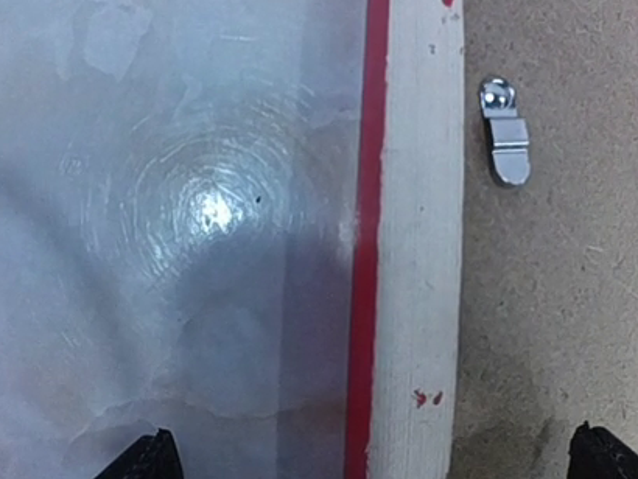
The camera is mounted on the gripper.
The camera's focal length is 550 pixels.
How far apart are point [609, 297] and the small metal turn clip at [506, 139] in real space, point to point (meters)?
0.043 m

Quick one: depth of point [420, 53] (meters)?
0.097 m

Calculate the distance from point [285, 160] to the table at [100, 132]. (in meters)
0.039 m

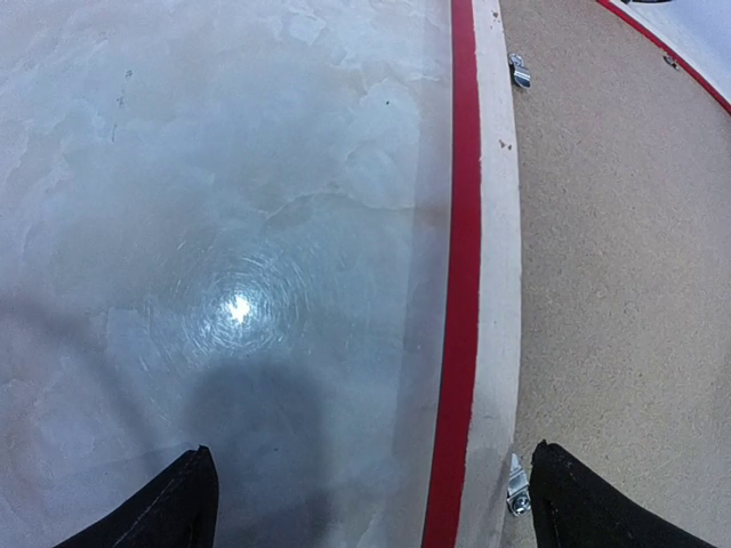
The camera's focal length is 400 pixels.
How far apart are point [331, 515] and the rail at [493, 287] in real space, point to point (meters)?
0.083 m

Quick one: depth of the rail at [493, 287] (meters)?
0.114 m

Calculate the distance from point [377, 80] to point [573, 81]. (in meters)
0.104 m

